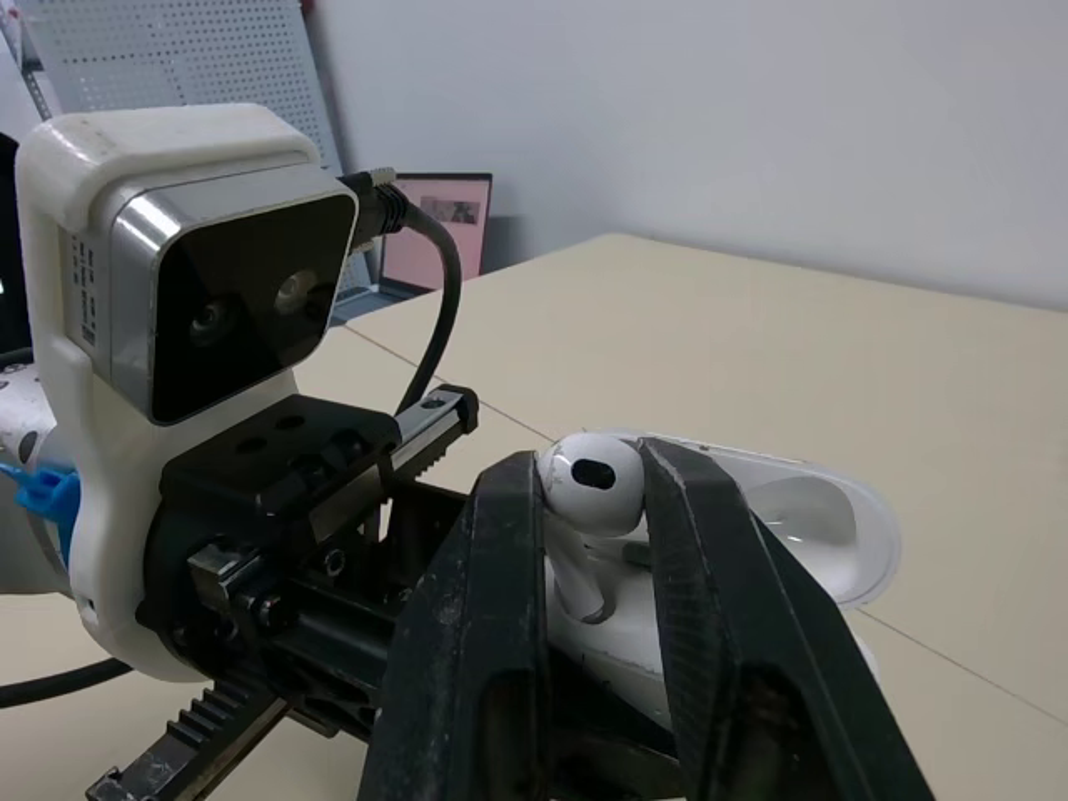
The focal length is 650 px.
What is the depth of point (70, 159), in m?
0.087
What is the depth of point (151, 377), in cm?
10.1
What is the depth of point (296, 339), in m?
0.128
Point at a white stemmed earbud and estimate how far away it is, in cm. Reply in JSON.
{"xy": [591, 474], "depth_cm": 9.2}
